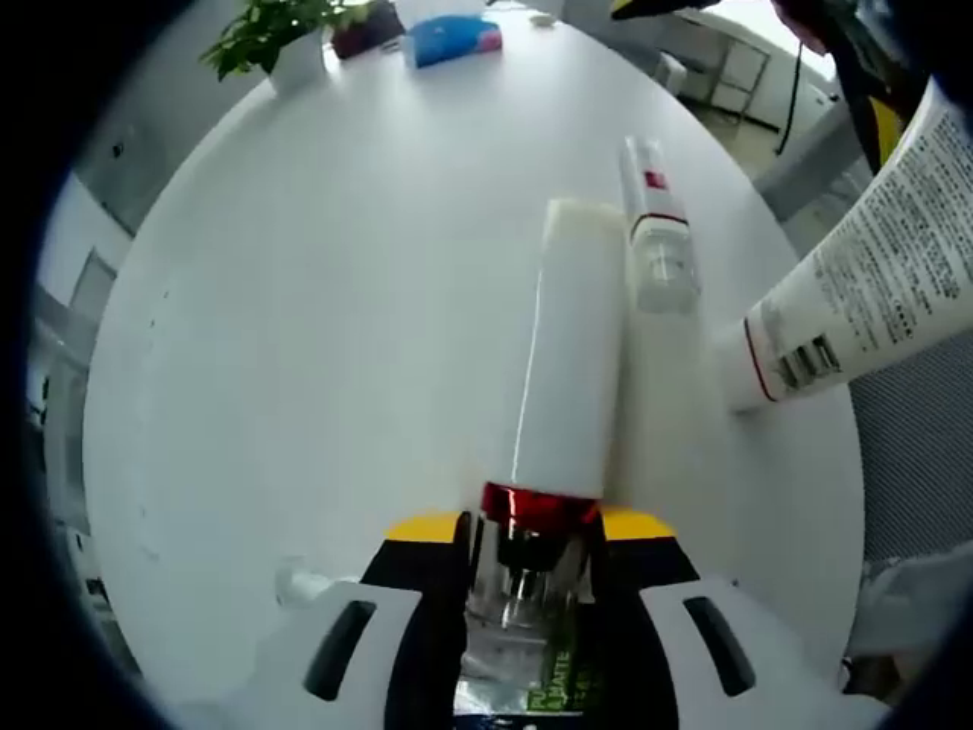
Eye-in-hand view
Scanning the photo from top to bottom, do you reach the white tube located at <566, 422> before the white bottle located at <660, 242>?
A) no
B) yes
A
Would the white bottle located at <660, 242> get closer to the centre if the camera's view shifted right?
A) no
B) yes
B
